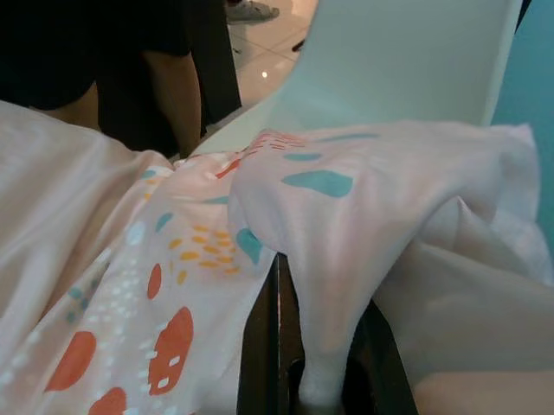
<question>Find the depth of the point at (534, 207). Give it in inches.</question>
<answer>6 inches</answer>
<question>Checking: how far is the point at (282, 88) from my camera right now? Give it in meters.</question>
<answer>0.60 meters</answer>
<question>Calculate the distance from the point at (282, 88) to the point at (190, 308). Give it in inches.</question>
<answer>21 inches</answer>
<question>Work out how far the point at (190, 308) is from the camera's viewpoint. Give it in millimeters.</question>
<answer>133 millimeters</answer>
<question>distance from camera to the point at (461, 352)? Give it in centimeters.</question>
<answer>9 centimeters</answer>
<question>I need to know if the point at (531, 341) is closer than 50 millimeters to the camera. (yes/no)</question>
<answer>no</answer>
